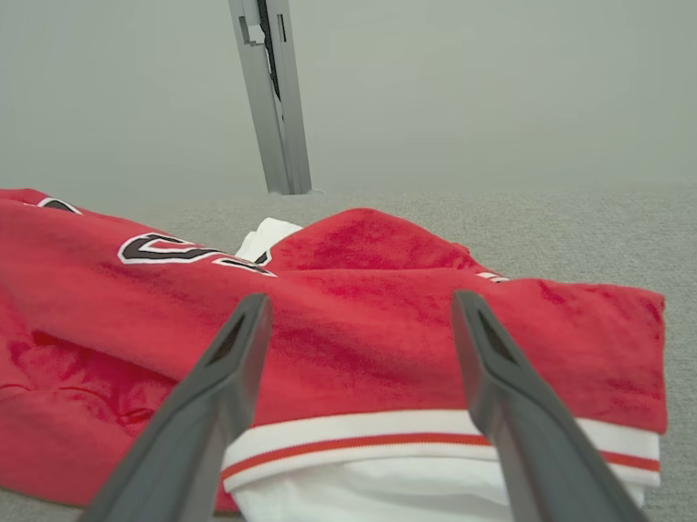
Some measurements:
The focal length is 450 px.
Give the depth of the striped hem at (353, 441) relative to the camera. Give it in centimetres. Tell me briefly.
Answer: Its depth is about 15.9 centimeters.
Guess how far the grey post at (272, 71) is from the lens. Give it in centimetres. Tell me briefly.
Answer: It's roughly 66.6 centimeters from the lens.
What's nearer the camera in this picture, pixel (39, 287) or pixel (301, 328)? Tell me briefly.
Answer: The nearer one is pixel (301, 328).
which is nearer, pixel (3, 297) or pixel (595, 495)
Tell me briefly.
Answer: Pretty sure it's pixel (595, 495).
